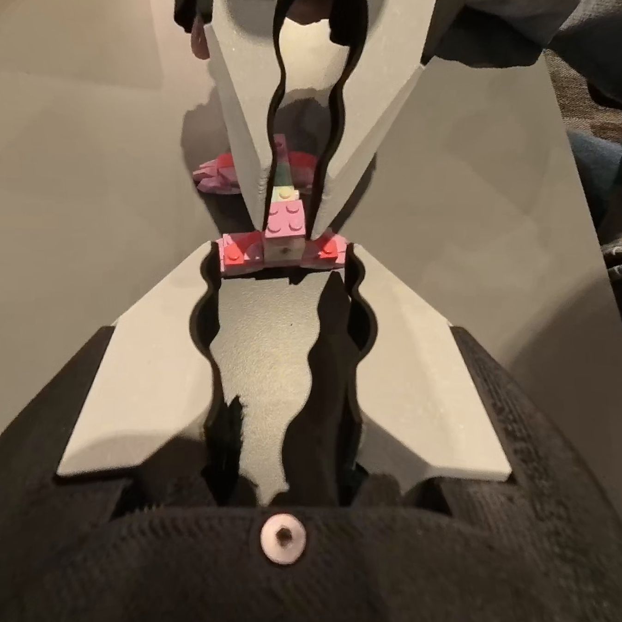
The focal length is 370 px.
Identify whichever of the point at (460,184) and the point at (601,191) lies farther from the camera.
Answer: the point at (601,191)
When you look at this picture and think about how far things are from the camera, which would you say is nearer, the point at (114,616) or the point at (177,111)?
Answer: the point at (114,616)
How far into the scene is the point at (196,321), counting from the camera?
Answer: around 3.7 inches
